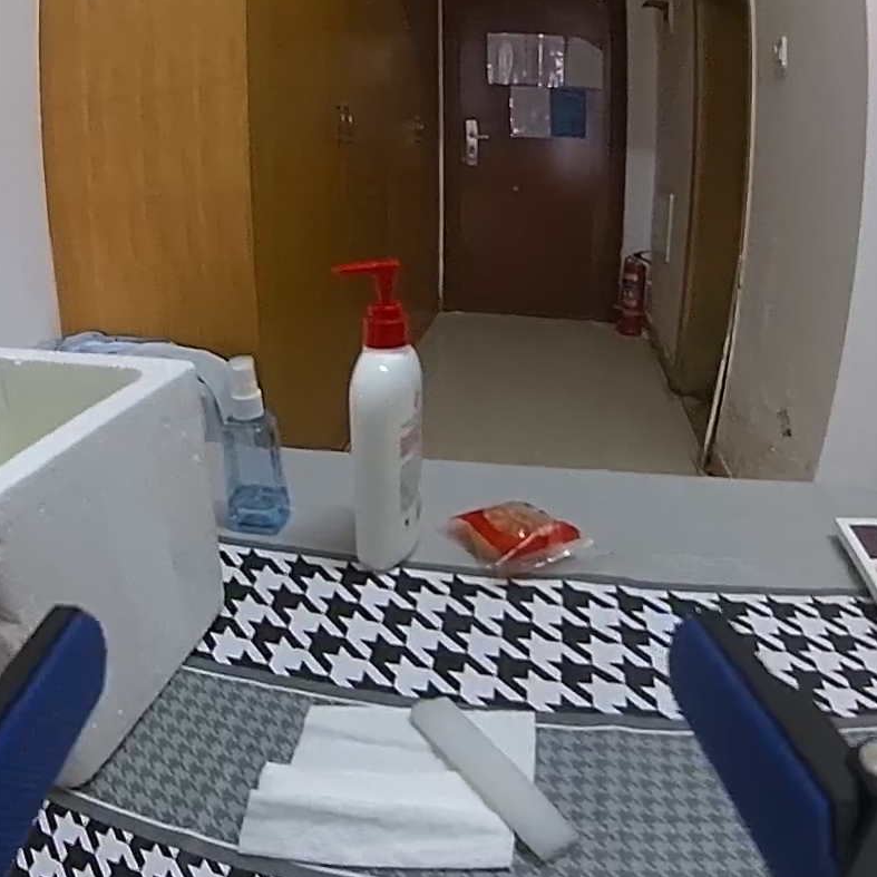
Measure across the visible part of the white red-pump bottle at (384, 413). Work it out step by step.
Physical span ≈ 4.8 cm
Edge pixels: (348, 416), (422, 411)
Apparent span = √((422 − 348)² + (416 − 411)²) = 74 px
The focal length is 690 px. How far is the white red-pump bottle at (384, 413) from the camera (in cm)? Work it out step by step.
Distance = focal length × physical span / apparent span = 690 × 4.8 / 74 = 44.8 cm
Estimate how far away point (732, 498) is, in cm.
51.5
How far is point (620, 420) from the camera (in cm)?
253.9
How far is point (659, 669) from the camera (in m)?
0.347
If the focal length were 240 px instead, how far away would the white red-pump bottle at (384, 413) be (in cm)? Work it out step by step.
Distance = focal length × physical span / apparent span = 240 × 4.8 / 74 = 15.6 cm
